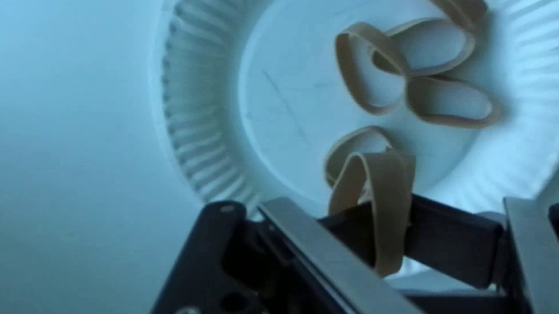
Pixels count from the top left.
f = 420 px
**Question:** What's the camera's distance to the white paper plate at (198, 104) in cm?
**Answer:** 24.2 cm

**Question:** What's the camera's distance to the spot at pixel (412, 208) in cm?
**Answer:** 13.1 cm

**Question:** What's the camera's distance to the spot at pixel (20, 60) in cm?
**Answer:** 24.7 cm

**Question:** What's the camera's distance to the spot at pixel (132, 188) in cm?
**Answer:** 26.9 cm

